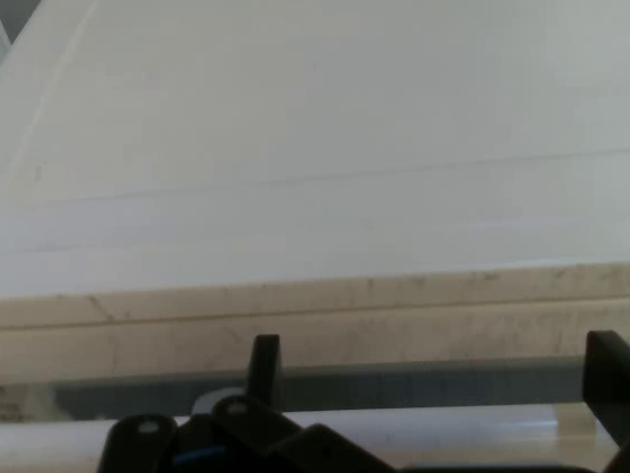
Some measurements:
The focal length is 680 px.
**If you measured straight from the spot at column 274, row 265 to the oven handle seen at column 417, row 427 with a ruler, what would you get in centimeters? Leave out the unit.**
7.1

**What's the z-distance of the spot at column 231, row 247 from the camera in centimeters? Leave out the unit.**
24.4

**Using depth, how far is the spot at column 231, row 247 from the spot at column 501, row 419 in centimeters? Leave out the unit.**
10.7

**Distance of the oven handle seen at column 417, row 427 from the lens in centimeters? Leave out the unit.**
20.5

